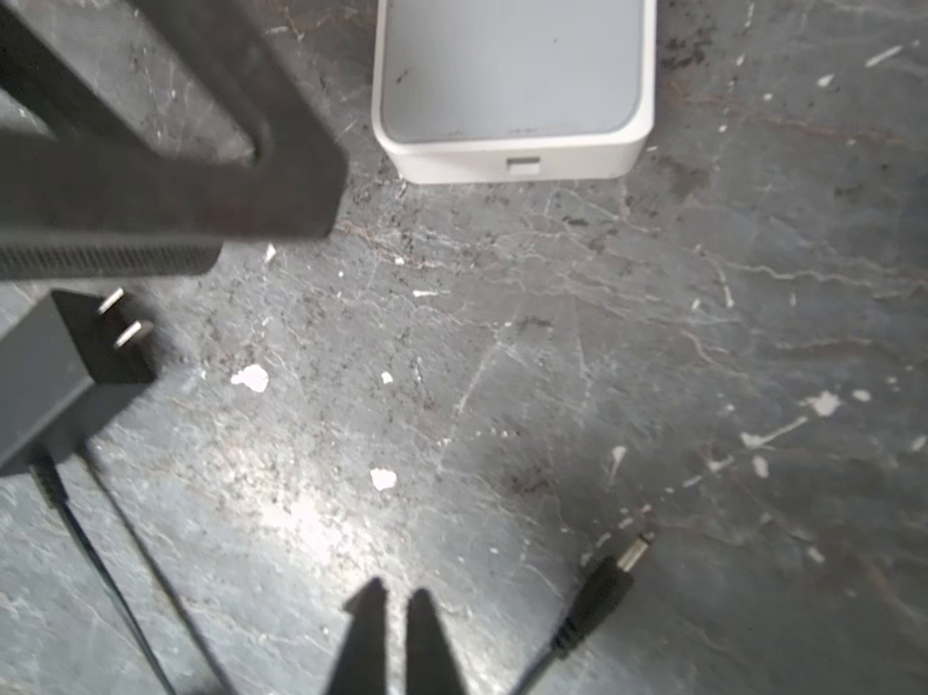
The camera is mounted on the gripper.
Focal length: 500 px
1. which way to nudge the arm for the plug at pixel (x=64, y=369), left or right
left
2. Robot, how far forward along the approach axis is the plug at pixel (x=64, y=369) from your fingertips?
approximately 0.069 m
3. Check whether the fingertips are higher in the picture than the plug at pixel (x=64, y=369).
no
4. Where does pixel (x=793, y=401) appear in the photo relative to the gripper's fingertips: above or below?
above
